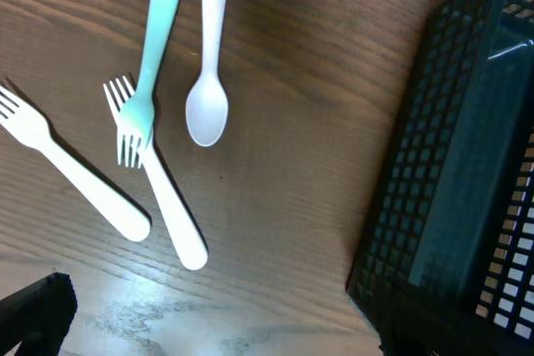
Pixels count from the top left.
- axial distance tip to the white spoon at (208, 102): 18.2 centimetres.
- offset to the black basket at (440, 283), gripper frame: Right 19.2 centimetres; down 13.1 centimetres; forward 13.8 centimetres.
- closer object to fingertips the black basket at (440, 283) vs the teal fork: The teal fork.
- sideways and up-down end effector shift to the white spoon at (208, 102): Left 0.9 centimetres; up 1.5 centimetres.
